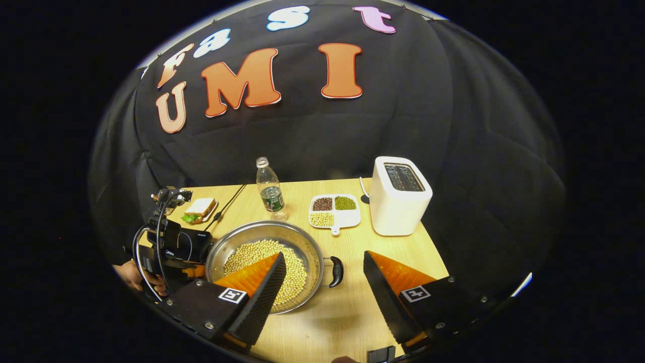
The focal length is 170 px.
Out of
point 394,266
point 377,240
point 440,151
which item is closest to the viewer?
point 394,266

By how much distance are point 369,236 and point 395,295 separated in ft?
1.164

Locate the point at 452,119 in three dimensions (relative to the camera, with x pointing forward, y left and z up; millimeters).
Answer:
(490, -573, 331)

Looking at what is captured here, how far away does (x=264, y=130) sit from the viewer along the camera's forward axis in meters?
0.592

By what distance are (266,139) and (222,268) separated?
1.820ft

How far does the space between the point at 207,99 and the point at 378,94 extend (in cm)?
71.9

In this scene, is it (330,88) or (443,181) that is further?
(443,181)

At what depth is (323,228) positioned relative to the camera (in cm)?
45.5

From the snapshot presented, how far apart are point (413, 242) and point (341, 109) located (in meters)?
0.565

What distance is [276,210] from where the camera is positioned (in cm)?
45.0

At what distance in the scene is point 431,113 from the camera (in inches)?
20.12

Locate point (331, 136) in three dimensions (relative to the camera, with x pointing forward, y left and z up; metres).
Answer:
(0.626, -0.031, 0.223)

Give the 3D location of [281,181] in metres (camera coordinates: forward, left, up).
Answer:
(0.753, 0.201, 0.021)

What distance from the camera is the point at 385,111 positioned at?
1.818 ft

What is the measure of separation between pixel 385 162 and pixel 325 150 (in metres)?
0.292

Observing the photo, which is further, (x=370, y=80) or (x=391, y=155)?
(x=391, y=155)

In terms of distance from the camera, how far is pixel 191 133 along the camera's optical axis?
21.75 inches

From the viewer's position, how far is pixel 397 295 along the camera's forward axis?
0.070m

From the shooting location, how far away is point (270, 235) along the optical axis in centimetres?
39.4

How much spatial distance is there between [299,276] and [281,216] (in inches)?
8.78

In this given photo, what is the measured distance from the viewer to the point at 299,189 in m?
0.657

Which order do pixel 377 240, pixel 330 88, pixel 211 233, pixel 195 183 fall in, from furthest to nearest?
pixel 195 183 > pixel 330 88 > pixel 211 233 > pixel 377 240
